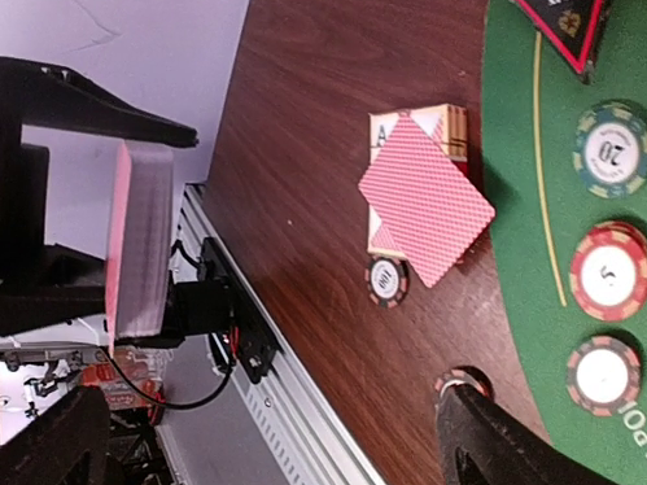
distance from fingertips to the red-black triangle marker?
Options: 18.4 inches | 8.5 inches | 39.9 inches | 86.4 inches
8.5 inches
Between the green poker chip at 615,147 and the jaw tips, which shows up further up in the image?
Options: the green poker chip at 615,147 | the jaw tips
the green poker chip at 615,147
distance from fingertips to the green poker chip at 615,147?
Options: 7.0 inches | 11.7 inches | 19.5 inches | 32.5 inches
7.0 inches
